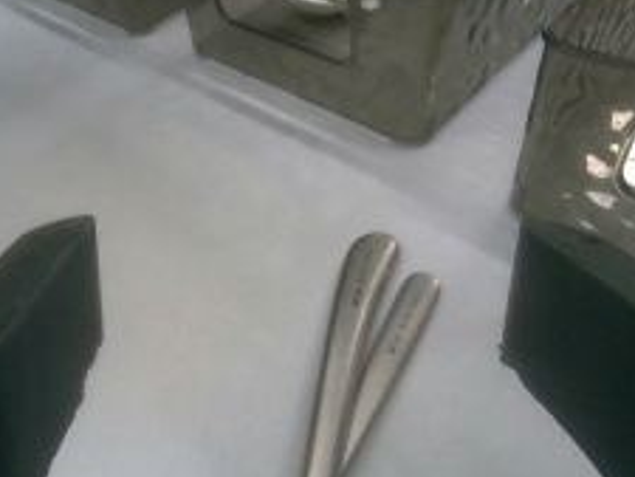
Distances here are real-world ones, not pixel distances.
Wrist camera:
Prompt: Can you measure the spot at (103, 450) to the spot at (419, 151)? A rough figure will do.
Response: Approx. 18 centimeters.

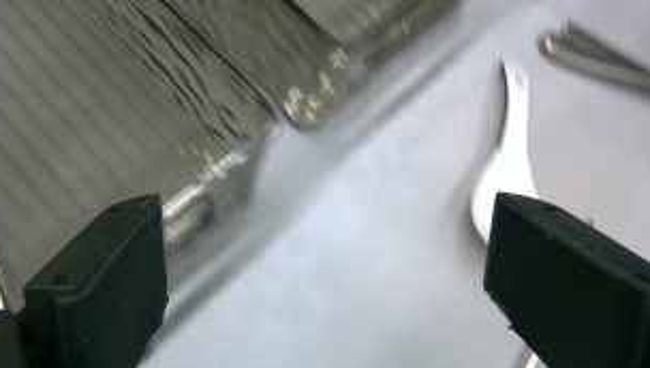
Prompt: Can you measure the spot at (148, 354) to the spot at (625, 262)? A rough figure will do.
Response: Approx. 18 centimeters.

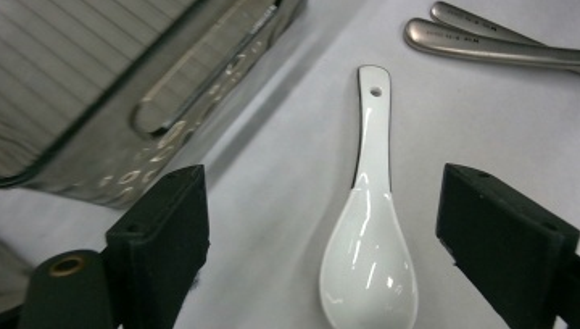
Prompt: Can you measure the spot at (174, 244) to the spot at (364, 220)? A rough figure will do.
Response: Approx. 11 centimeters.

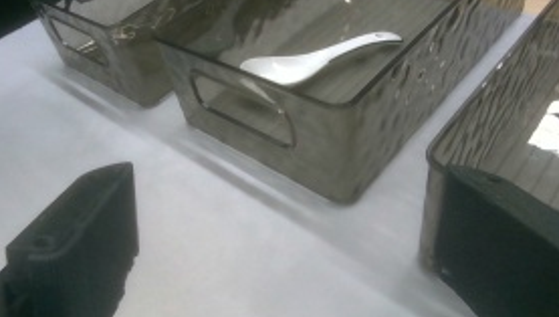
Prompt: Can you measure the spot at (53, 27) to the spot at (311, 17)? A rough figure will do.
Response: Approx. 23 centimeters.

